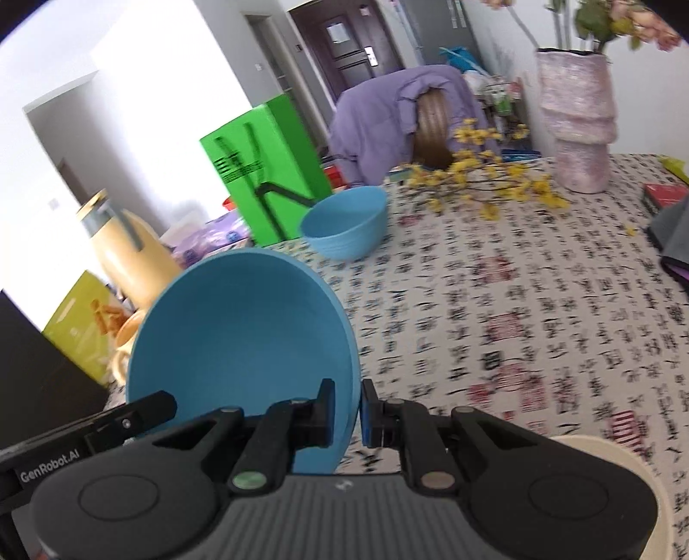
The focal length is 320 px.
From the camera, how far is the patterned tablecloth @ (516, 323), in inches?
Looks like 12.1 in.
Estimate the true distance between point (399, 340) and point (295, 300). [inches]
That's roughly 8.0 in.
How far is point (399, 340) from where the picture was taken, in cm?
Approximately 35.8 cm.
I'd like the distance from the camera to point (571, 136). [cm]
That's 33.8 cm.
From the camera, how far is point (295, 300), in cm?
About 17.9 cm from the camera.
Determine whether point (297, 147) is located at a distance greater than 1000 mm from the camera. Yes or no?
No
